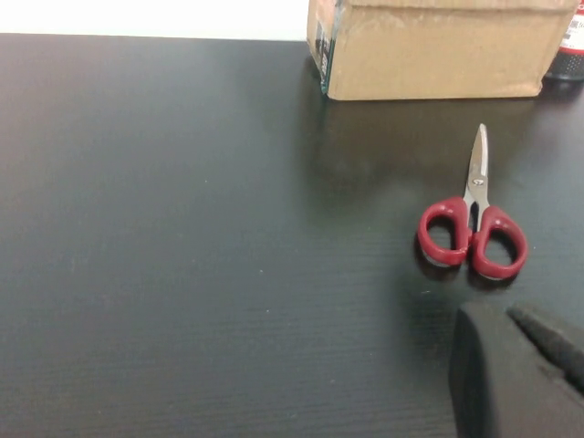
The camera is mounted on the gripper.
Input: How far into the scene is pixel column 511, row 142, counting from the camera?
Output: 44.5 centimeters.
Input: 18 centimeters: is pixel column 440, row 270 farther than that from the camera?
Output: Yes.
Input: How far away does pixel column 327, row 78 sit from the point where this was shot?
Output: 46.7 centimeters.
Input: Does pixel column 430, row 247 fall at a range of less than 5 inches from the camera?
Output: No.
